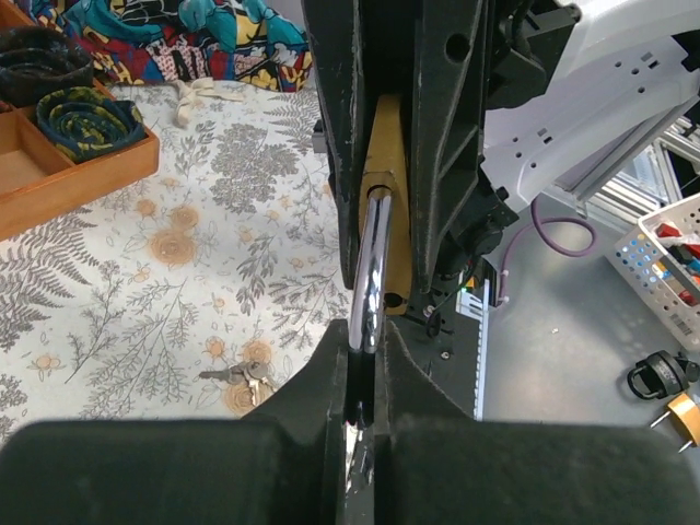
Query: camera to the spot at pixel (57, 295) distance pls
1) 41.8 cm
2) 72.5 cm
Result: 1
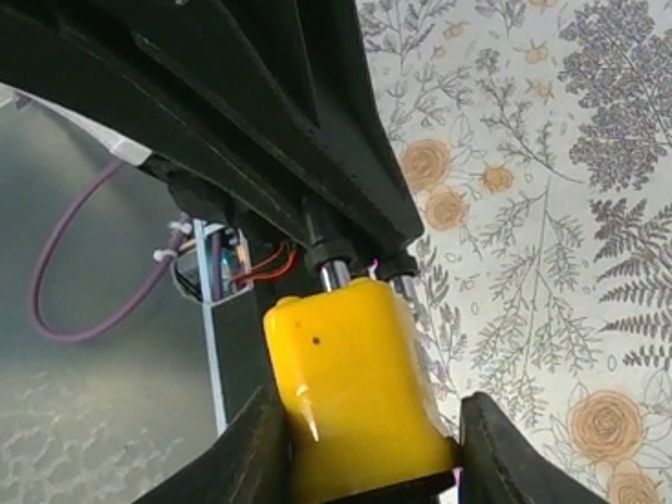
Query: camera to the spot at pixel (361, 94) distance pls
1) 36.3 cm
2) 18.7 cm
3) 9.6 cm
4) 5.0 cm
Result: 2
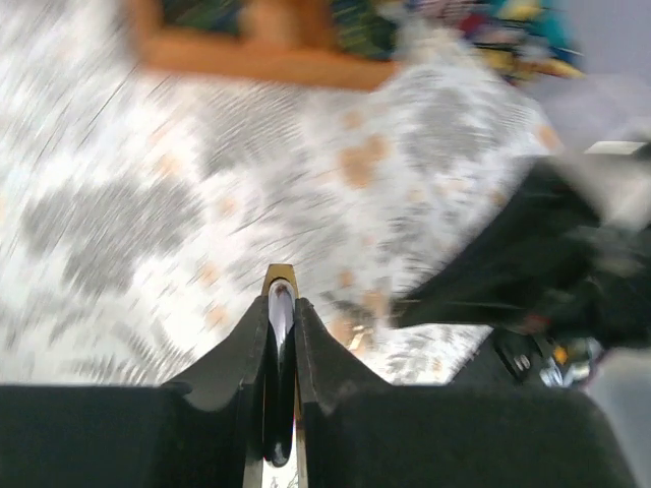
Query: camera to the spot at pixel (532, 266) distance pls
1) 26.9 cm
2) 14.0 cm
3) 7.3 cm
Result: 1
